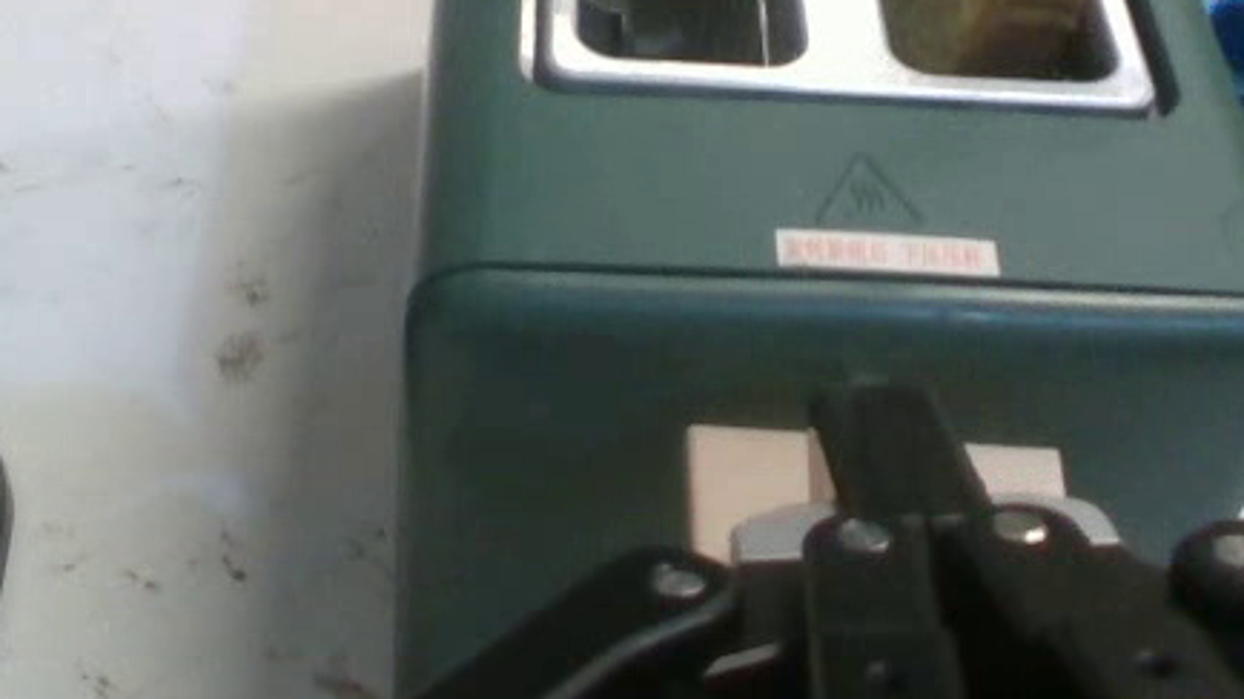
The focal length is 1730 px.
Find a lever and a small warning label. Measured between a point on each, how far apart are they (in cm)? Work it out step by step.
Lever: at (755, 482), depth ~ 22.3 cm
Small warning label: at (887, 247), depth ~ 23.2 cm
Difference in the image plane ~ 3.5 cm
Depth difference = 23.2 - 22.3 = 0.9 cm
Distance = sqrt(difference in the image plane**2 + depth difference**2) = sqrt(3.5**2 + 0.9**2) = 3.6 cm
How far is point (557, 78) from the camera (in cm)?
25.0
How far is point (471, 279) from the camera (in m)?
0.226
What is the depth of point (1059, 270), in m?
0.231
